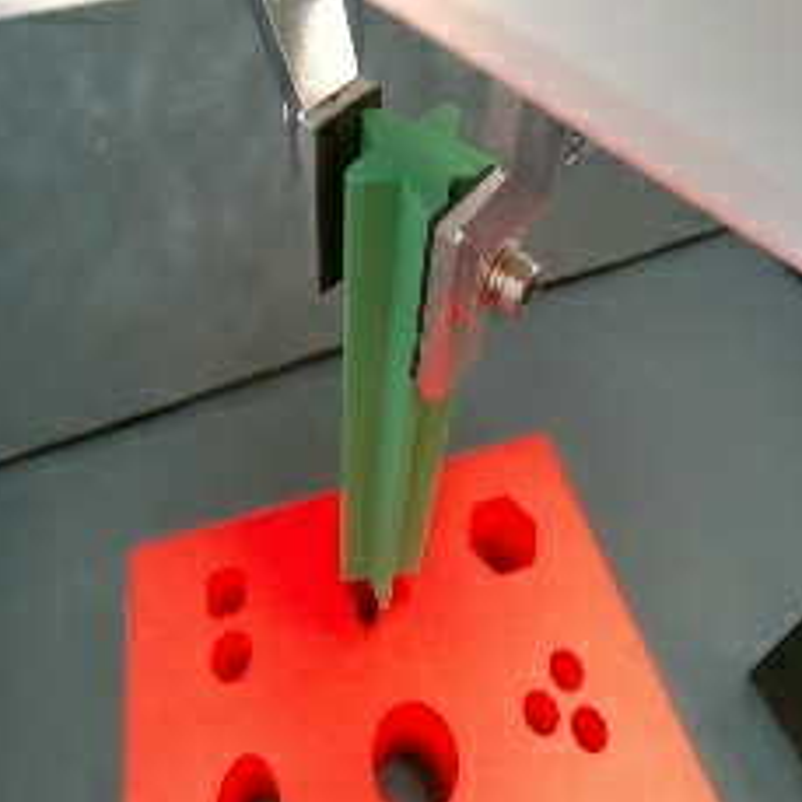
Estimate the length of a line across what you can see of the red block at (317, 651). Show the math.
Real size ~ 23.5 cm
Edge pixels: (131, 651), (642, 651)
Size in the image = 642 - 131 = 511 px
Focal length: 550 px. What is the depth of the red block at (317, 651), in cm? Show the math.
Depth = focal length * real size / size in the image = 550 * 23.5 / 511 = 25.3 cm
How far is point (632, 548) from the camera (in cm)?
33.2
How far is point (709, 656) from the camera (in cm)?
29.7
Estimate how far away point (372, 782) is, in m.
0.22
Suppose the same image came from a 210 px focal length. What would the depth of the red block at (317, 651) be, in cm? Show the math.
Depth = focal length * real size / size in the image = 210 * 23.5 / 511 = 9.7 cm
